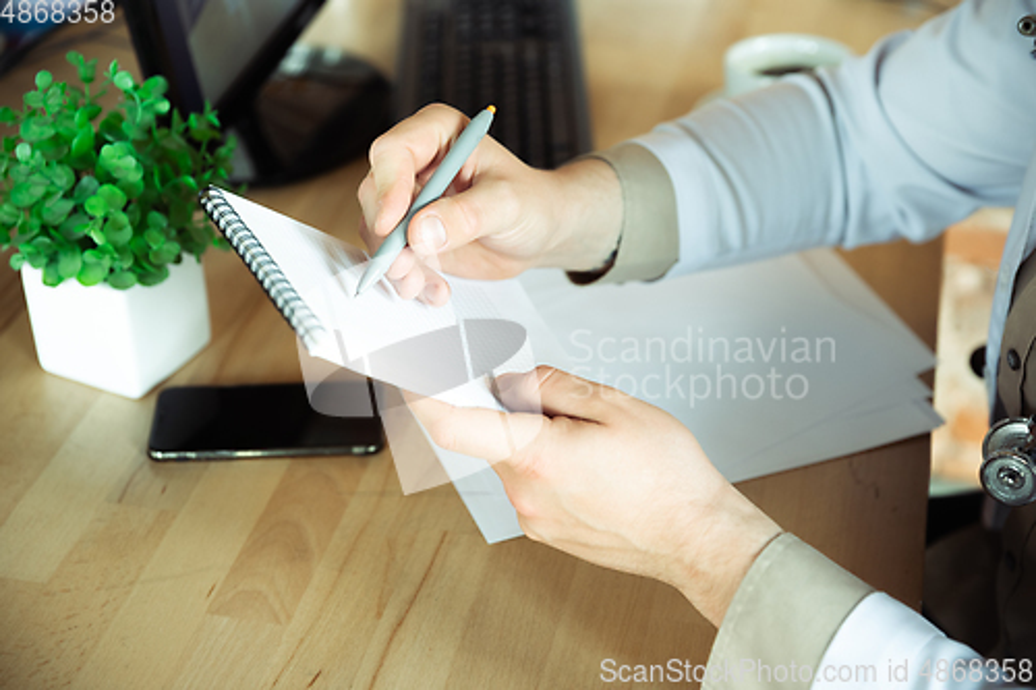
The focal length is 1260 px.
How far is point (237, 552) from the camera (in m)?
0.66
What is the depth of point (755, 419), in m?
0.76
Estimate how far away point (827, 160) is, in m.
0.87
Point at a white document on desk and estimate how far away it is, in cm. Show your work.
Location: (732, 313)
Edges: (438, 450), (931, 355)
Span in pixels = √((931 − 438)² + (450 − 355)²) = 502 px
Real span ≈ 32.3 cm
Distance = focal length × real span / span in pixels = 1260 × 32.3 / 502 = 81.1 cm
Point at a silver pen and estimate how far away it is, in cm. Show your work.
Location: (427, 195)
Edges: (357, 295), (492, 106)
Span in pixels = √((492 − 357)² + (295 − 106)²) = 232 px
Real span ≈ 12.0 cm
Distance = focal length × real span / span in pixels = 1260 × 12.0 / 232 = 65.2 cm
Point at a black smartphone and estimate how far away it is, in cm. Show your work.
Location: (264, 421)
Edges: (152, 425), (380, 419)
Span in pixels = √((380 − 152)² + (425 − 419)²) = 228 px
Real span ≈ 13.0 cm
Distance = focal length × real span / span in pixels = 1260 × 13.0 / 228 = 71.8 cm
